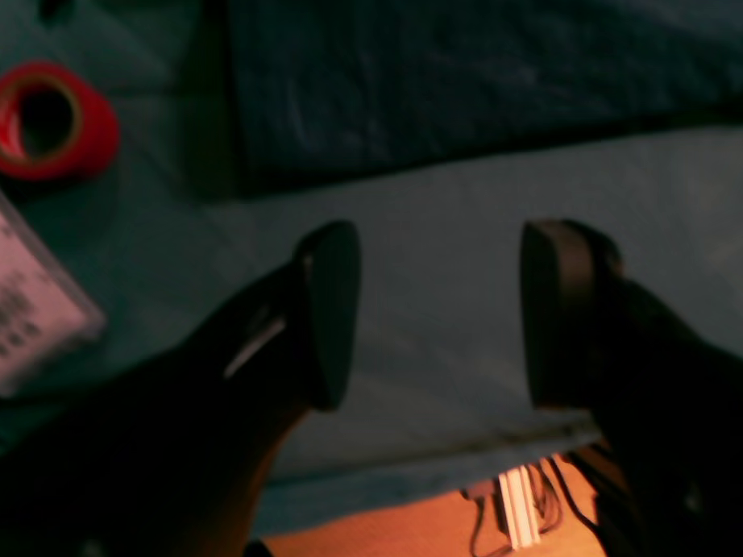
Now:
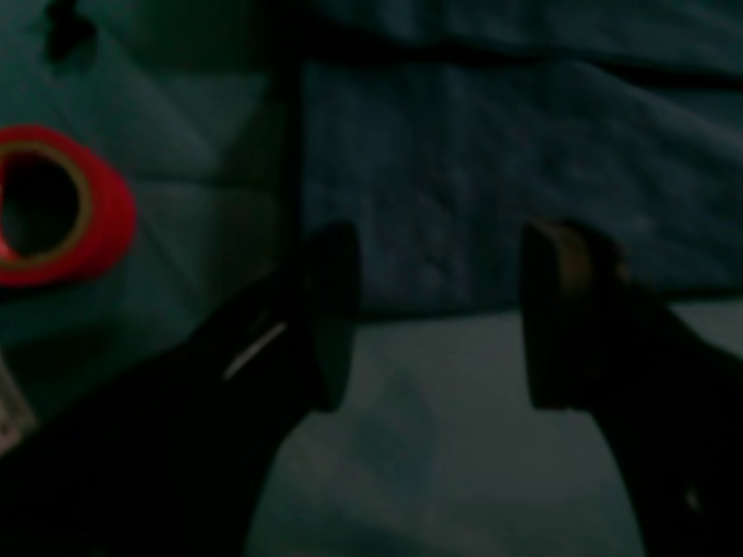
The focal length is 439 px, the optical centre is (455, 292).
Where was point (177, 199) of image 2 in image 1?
[147, 108]
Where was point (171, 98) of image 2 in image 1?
[130, 32]
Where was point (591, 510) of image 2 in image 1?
[514, 318]
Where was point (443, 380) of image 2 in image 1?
[375, 224]
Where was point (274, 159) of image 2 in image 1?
[215, 66]
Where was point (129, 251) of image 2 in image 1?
[118, 152]
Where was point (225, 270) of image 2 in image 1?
[191, 158]
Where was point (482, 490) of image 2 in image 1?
[418, 308]
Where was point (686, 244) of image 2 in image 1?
[572, 88]
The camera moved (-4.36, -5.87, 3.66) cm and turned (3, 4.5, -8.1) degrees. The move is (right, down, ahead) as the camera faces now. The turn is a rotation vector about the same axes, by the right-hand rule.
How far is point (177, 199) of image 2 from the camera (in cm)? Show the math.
Same point in image 1: (147, 108)
Lens distortion: small
With the camera's turn undone = (147, 108) rotated by (-3, -4.5, 8.1) degrees = (130, 80)
Shift in y = 80 - 199 = -119 px
Pixels from centre = 80 - 292 = -212 px
Depth = (focal length * move down - pixels from centre * move ahead) / shift = (439 * (-5.87) - (-212) * 3.66) / (-119) = (-2576.93 - (-775.92)) / (-119) = -1801.01 / (-119) = 15.1 cm
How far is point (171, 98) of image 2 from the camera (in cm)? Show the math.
Same point in image 1: (130, 32)
Lens distortion: small
With the camera's turn undone = (130, 32) rotated by (-3, -4.5, 8.1) degrees = (126, 2)
Shift in y = 2 - 98 = -96 px
Pixels from centre = 2 - 292 = -290 px
Depth = (focal length * move down - pixels from centre * move ahead) / shift = (439 * (-5.87) - (-290) * 3.66) / (-96) = (-2576.93 - (-1061.4)) / (-96) = -1515.53 / (-96) = 15.8 cm
